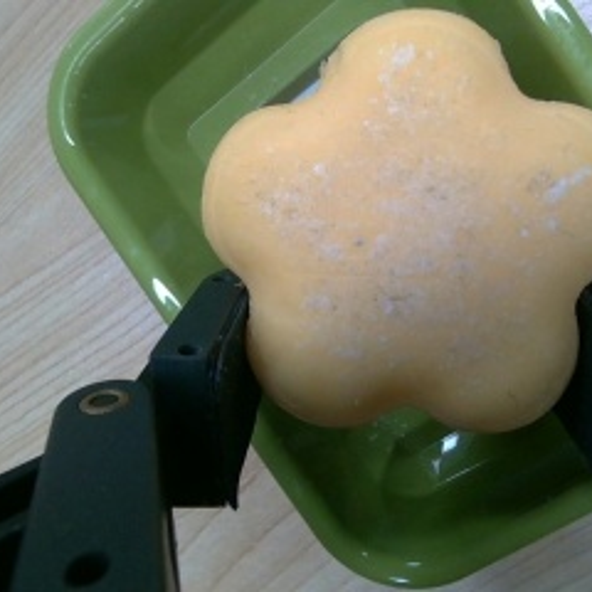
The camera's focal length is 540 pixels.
Q: is the flower-shaped soap thinner than 8 cm across
A: yes
Q: Out of the green dish and the flower-shaped soap, which one is the farther away?
A: the green dish
